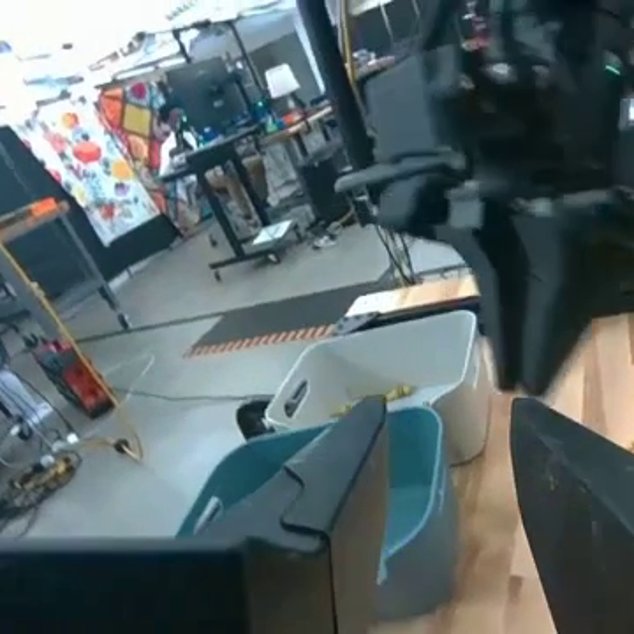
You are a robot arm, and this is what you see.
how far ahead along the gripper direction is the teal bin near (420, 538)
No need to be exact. 0.19 m
